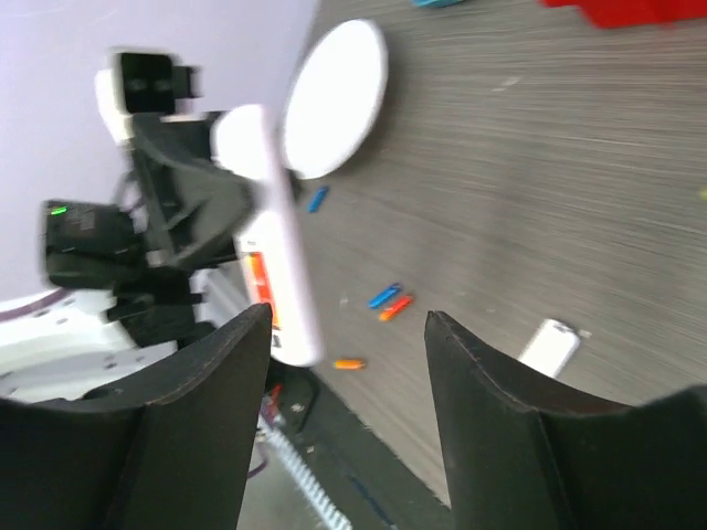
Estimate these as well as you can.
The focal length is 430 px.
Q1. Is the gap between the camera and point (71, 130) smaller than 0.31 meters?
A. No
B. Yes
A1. A. No

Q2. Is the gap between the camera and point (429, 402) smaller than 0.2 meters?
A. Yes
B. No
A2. B. No

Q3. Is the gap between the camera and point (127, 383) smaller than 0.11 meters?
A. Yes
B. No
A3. A. Yes

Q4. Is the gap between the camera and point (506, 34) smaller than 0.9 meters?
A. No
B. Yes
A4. B. Yes

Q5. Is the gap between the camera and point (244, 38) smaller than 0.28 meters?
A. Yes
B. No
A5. B. No

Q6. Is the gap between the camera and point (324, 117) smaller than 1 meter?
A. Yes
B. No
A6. A. Yes

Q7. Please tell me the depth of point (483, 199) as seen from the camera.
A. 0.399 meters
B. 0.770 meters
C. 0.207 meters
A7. A. 0.399 meters

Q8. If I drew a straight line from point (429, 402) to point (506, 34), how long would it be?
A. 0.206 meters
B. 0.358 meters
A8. B. 0.358 meters

